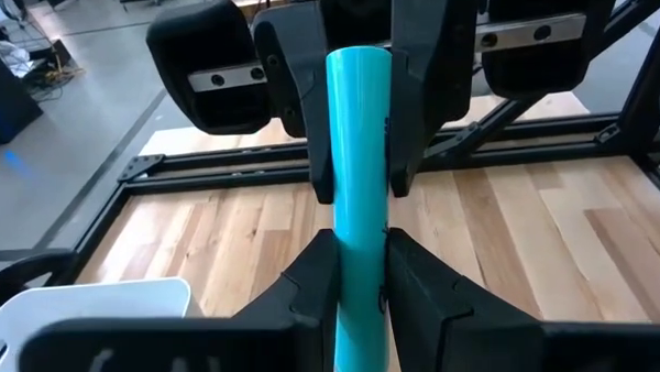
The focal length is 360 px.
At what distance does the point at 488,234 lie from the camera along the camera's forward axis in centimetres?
40.4

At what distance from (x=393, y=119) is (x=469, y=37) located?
0.058 m

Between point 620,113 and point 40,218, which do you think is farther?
point 40,218

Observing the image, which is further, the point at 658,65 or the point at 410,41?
the point at 658,65

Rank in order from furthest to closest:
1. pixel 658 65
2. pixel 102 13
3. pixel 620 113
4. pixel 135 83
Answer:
pixel 102 13
pixel 135 83
pixel 620 113
pixel 658 65

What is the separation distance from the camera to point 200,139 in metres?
0.649

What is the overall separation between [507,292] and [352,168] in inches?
13.05

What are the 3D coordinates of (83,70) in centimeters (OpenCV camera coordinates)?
(-241.0, -112.2, 347.1)

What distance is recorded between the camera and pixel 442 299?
6.5 cm

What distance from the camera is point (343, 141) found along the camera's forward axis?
0.296 ft

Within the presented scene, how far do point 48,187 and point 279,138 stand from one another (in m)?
2.164

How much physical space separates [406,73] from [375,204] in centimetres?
4.3

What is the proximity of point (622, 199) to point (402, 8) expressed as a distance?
43.8 cm

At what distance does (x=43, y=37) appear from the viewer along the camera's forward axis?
3.610m

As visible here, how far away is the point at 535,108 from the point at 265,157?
42.5 centimetres

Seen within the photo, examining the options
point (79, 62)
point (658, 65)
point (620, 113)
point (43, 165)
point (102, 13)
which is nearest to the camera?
point (658, 65)

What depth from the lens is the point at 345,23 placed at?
0.149 meters

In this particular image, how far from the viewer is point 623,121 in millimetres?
450

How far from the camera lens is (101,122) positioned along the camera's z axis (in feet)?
8.483

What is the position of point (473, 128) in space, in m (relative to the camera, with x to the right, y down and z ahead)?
(0.188, -0.075, 0.463)

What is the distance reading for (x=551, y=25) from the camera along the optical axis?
0.449 feet

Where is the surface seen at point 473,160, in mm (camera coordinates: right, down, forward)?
(195, -35, 481)

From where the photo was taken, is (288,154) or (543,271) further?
(288,154)
